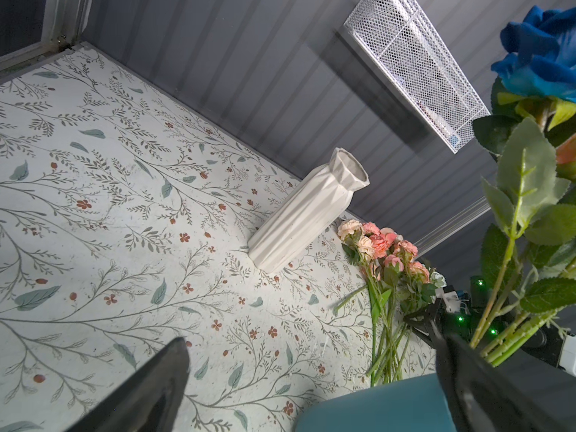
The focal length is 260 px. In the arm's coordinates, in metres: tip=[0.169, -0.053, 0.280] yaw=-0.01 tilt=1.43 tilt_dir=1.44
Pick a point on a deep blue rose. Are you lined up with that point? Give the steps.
Deep blue rose: at (570, 49)
Going straight down, the gripper lands: below the picture
Offset right in the picture ≈ 0.066 m
Offset up in the picture ≈ 0.119 m
Picture right, in the arm's axes = (cos(yaw), sin(yaw)) = (cos(-0.01), sin(-0.01)) = (1.000, -0.010)
Picture up, in the arm's axes = (-sin(yaw), cos(yaw)) = (0.010, 1.000)
Move = offset right · picture right + offset up · picture up = 0.066 · (1.000, -0.010) + 0.119 · (0.010, 1.000) = (0.067, 0.118) m
Goal = tip + move = (0.169, -0.053) + (0.067, 0.118) = (0.236, 0.065) m
Length of the move = √(0.067² + 0.118²) = 0.136 m
Lined up (within 0.02 m)? 0.136 ≥ 0.02, so no
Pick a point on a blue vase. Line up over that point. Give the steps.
Blue vase: at (406, 405)
Going straight down, the gripper lands: below the picture
Offset right in the picture ≈ 0.199 m
Offset up in the picture ≈ 0.043 m
Picture right, in the arm's axes = (cos(yaw), sin(yaw)) = (cos(-0.01), sin(-0.01)) = (1.000, -0.010)
Picture up, in the arm's axes = (-sin(yaw), cos(yaw)) = (0.010, 1.000)
Move = offset right · picture right + offset up · picture up = 0.199 · (1.000, -0.010) + 0.043 · (0.010, 1.000) = (0.199, 0.041) m
Goal = tip + move = (0.169, -0.053) + (0.199, 0.041) = (0.368, -0.012) m
Length of the move = √(0.199² + 0.041²) = 0.203 m
Lined up to begin with (within 0.02 m)? 0.203 ≥ 0.02, so no
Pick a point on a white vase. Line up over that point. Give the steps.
White vase: at (320, 198)
Going straight down, the gripper lands: below the picture
Offset right in the picture ≈ 0.088 m
Offset up in the picture ≈ 0.262 m
Picture right, in the arm's axes = (cos(yaw), sin(yaw)) = (cos(-0.01), sin(-0.01)) = (1.000, -0.010)
Picture up, in the arm's axes = (-sin(yaw), cos(yaw)) = (0.010, 1.000)
Move = offset right · picture right + offset up · picture up = 0.088 · (1.000, -0.010) + 0.262 · (0.010, 1.000) = (0.091, 0.261) m
Goal = tip + move = (0.169, -0.053) + (0.091, 0.261) = (0.260, 0.208) m
Length of the move = √(0.091² + 0.261²) = 0.276 m
Lined up to begin with (within 0.02 m)? 0.276 ≥ 0.02, so no
